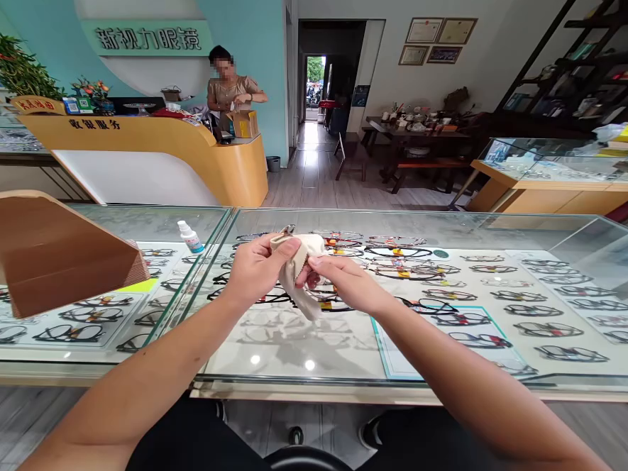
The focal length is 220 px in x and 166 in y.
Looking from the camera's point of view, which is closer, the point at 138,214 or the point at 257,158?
the point at 138,214

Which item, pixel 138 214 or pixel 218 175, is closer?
pixel 138 214

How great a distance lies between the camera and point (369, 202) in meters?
2.46

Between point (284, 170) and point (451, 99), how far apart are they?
10.698 feet

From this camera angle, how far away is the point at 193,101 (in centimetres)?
248.0

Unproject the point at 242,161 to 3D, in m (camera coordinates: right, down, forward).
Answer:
(-0.620, -0.852, 1.839)

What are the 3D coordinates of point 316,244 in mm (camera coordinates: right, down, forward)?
(3, 16, 288)

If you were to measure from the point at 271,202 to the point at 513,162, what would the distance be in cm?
219.7

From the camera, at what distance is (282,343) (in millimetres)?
537

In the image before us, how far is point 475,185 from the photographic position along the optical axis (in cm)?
248.7

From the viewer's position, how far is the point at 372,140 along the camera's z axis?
3.75 m

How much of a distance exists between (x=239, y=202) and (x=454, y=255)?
187.6 centimetres

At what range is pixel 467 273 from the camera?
78.2cm

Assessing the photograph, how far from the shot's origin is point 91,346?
486 millimetres

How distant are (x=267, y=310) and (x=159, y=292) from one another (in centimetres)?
33.7

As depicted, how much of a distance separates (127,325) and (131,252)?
0.912 feet

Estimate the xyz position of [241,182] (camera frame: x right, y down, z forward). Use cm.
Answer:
(-67.9, -65.3, 199.9)

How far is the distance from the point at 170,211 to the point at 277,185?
1946mm

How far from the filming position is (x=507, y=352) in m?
0.56

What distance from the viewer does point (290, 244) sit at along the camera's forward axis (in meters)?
0.27
